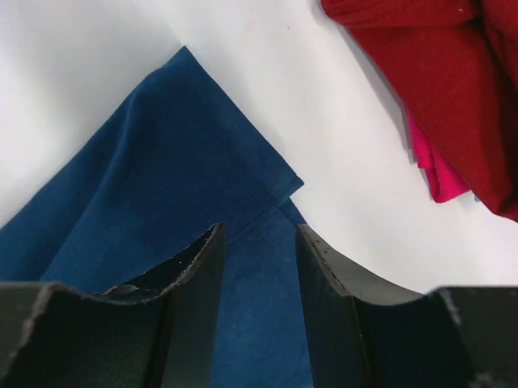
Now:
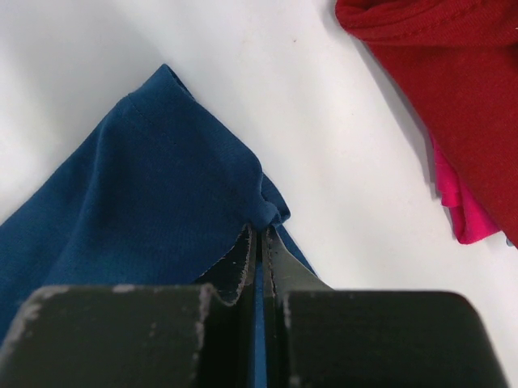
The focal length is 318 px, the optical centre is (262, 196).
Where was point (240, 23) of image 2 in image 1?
[243, 13]
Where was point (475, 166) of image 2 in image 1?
[440, 127]
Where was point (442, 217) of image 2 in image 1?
[419, 179]
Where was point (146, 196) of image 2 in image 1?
[166, 158]
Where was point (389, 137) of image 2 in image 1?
[370, 108]
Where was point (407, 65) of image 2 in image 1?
[380, 44]
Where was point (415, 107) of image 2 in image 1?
[389, 80]
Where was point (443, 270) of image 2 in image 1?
[423, 228]
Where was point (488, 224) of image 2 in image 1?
[457, 182]
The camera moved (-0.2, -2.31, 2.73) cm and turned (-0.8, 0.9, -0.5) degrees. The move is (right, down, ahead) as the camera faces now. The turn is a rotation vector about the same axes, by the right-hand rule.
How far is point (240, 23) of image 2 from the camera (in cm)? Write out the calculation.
In image 1: (243, 13)
Lens distortion: small
Without the rotation = (243, 13) rotated by (0.8, -0.9, 0.5) degrees = (239, 7)
Parallax in y = 7 - 23 = -16 px
Pixels from centre = 7 - 196 = -189 px
Depth = (focal length * move down - pixels from centre * move ahead) / parallax = (318 * (-2.31) - (-189) * 2.73) / (-16) = (-734.58 - (-515.97)) / (-16) = -218.61 / (-16) = 13.7 cm
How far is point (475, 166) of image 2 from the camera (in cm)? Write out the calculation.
In image 1: (440, 127)
Lens distortion: small
Without the rotation = (440, 127) rotated by (0.8, -0.9, 0.5) degrees = (435, 124)
Parallax in y = 124 - 166 = -42 px
Pixels from centre = 124 - 196 = -72 px
Depth = (focal length * move down - pixels from centre * move ahead) / parallax = (318 * (-2.31) - (-72) * 2.73) / (-42) = (-734.58 - (-196.56)) / (-42) = -538.02 / (-42) = 12.8 cm
